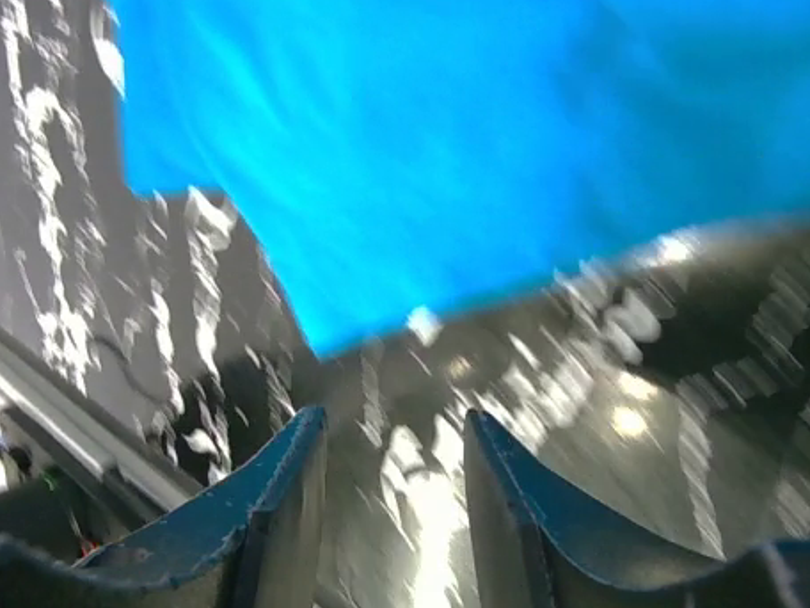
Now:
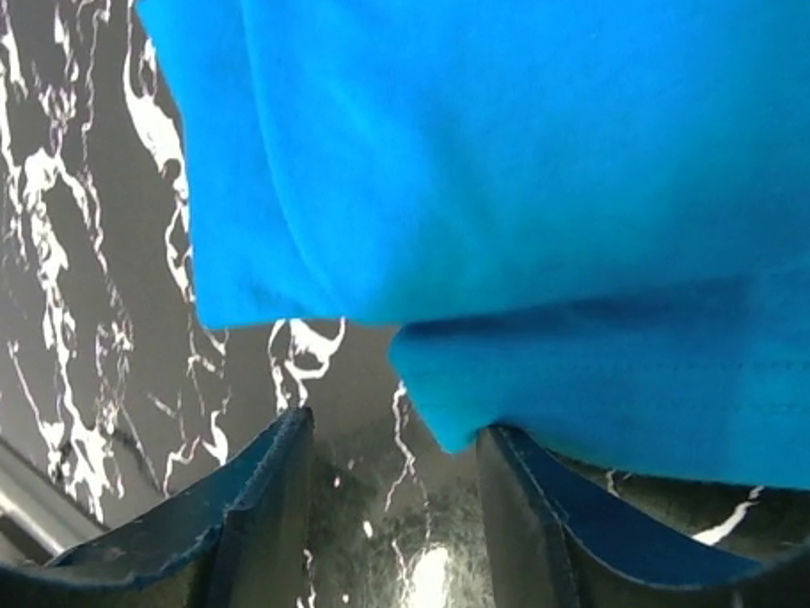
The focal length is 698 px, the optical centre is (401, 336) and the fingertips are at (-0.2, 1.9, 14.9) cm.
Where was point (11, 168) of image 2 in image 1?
[21, 107]
